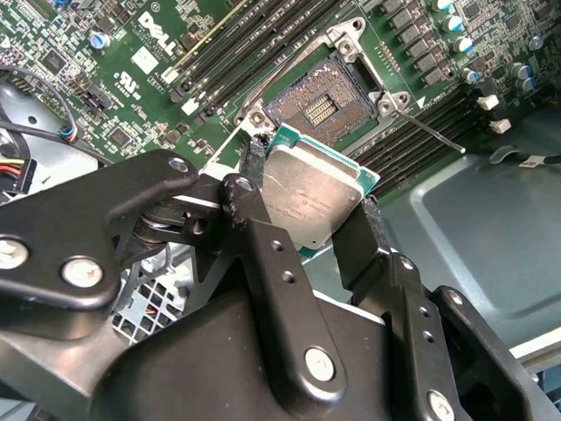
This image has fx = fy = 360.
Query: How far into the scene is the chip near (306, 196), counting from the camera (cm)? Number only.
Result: 14.9
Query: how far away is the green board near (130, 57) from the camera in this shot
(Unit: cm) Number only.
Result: 22.4
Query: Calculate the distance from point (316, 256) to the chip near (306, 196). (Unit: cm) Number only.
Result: 15.2
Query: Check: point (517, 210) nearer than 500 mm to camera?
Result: yep
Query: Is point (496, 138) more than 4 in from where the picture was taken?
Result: yep
